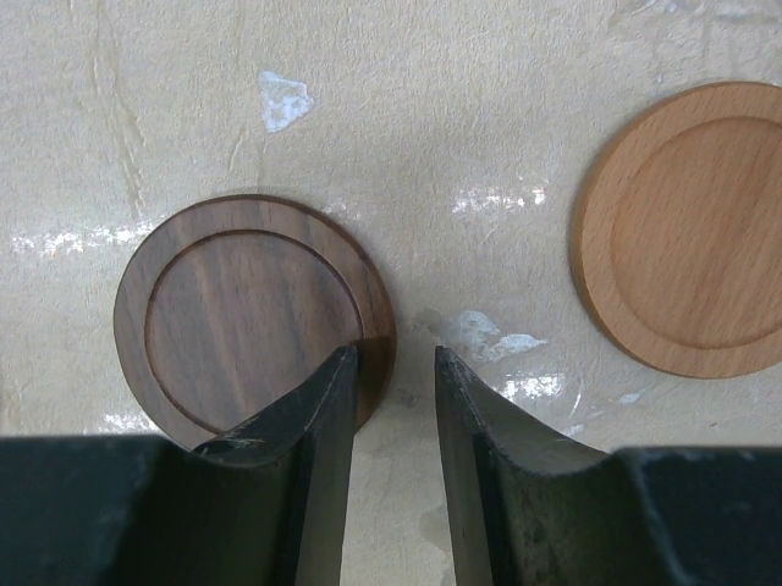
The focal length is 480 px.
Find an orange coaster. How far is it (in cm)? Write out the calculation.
Position in the image: (677, 255)
Endpoints: (676, 95), (676, 372)
Apparent span = 372 - 95 = 277 px
Real span: about 8.4 cm
Distance = focal length * real span / apparent span = 480 * 8.4 / 277 = 14.6 cm
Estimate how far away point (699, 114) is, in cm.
13.8
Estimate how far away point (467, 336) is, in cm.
15.8
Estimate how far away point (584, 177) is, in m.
0.148
